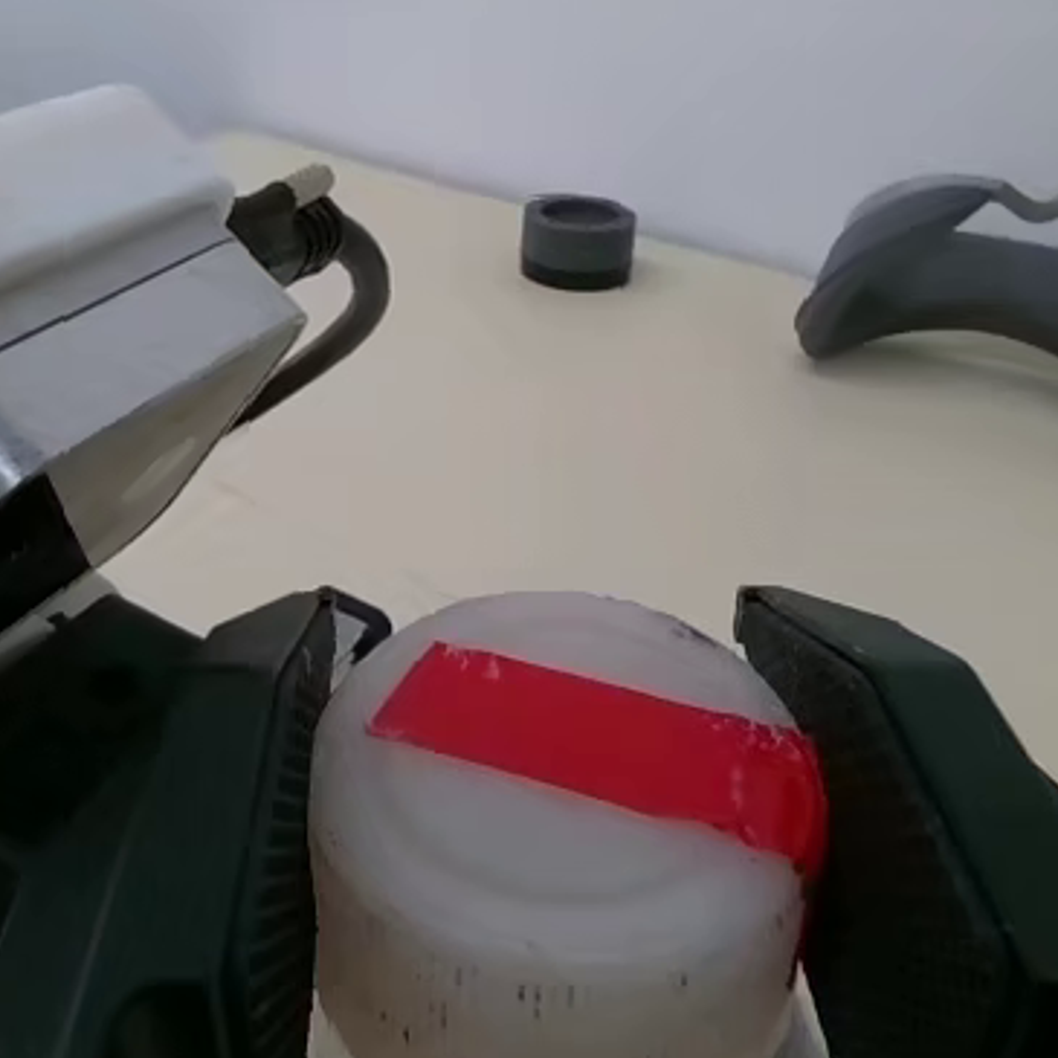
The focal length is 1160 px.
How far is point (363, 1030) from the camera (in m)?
0.081
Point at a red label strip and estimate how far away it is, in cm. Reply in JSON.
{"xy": [639, 752], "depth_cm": 7.9}
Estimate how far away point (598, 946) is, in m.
0.072
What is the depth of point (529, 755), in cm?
8.0
